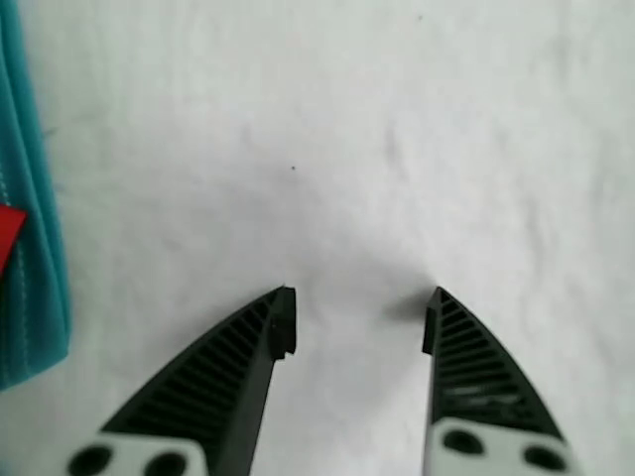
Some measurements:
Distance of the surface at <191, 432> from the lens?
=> Approximately 8 cm
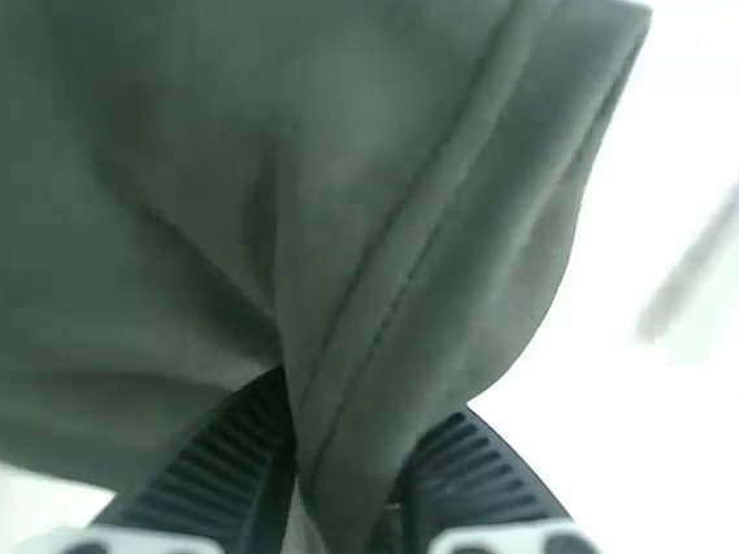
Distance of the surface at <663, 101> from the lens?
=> Approximately 16 cm
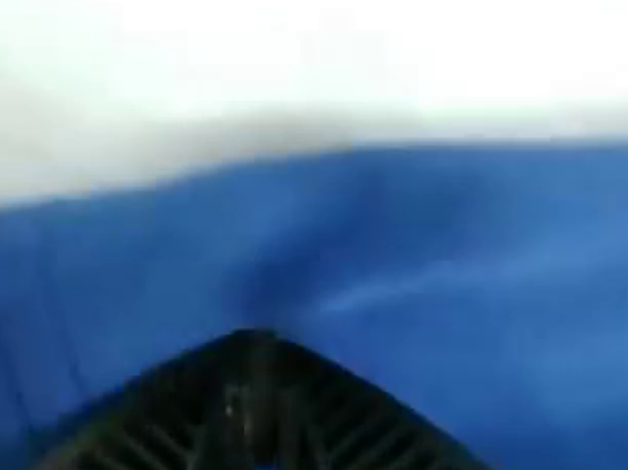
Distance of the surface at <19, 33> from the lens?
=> Approximately 11 cm
